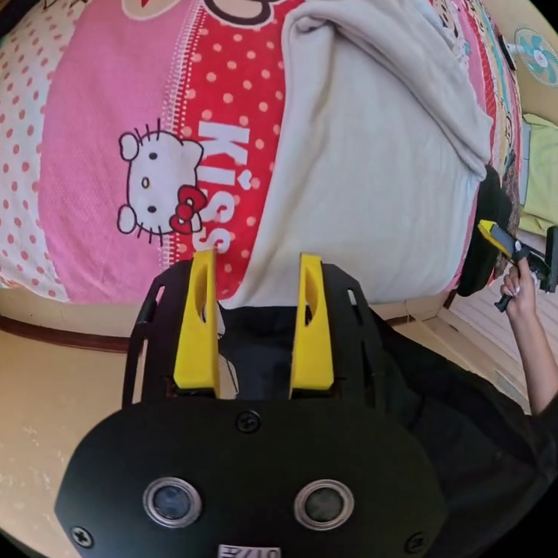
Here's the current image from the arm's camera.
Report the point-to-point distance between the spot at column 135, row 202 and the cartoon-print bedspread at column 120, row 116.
That's roughly 5.6 cm.
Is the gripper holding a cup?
No, there is no cup in the gripper.
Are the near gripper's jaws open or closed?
Open
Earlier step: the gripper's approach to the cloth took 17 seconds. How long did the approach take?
17 seconds
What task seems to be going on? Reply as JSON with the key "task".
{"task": "handling or folding a pale cloth on a bed"}
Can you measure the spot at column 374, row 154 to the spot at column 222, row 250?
roughly 14.5 cm
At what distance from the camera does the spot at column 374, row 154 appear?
I'd say 14.6 cm.
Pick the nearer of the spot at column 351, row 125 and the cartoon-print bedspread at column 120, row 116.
The cartoon-print bedspread at column 120, row 116 is in front.
